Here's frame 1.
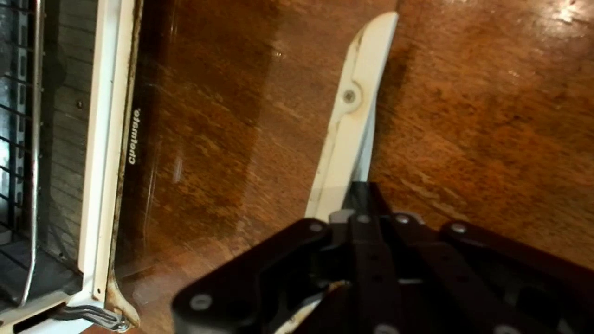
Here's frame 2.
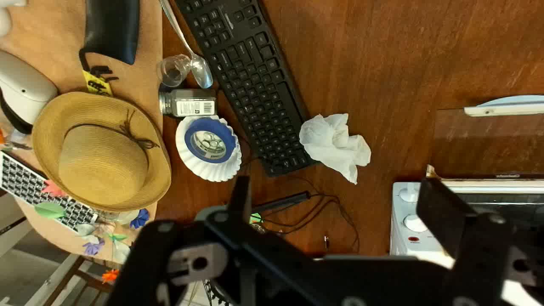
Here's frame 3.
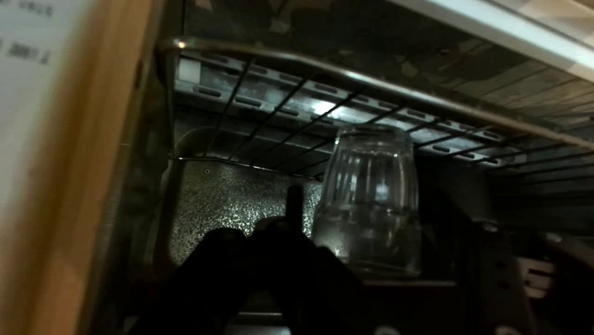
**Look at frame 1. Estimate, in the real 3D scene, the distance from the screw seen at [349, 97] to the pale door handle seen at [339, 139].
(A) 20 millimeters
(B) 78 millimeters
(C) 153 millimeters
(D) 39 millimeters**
A

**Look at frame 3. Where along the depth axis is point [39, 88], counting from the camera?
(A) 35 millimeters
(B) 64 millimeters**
B

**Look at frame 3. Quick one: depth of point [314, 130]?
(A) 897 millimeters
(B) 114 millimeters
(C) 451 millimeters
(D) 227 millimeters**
D

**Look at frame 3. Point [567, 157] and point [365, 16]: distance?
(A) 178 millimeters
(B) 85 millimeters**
A

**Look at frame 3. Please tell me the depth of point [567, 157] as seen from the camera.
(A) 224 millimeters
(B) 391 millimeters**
A

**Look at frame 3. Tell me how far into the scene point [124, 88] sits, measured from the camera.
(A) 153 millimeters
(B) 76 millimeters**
B

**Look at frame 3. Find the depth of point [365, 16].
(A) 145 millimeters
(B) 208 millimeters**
A

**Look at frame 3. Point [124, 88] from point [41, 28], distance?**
17 millimeters

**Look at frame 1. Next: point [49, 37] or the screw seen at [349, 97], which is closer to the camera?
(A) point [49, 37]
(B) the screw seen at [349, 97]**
B

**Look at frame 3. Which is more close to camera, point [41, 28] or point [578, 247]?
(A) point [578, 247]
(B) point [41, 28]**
B

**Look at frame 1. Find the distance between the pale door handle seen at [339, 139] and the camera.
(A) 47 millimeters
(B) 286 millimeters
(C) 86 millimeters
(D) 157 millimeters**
D

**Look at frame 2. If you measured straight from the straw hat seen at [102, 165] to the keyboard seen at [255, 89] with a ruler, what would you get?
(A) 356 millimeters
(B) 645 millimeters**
A

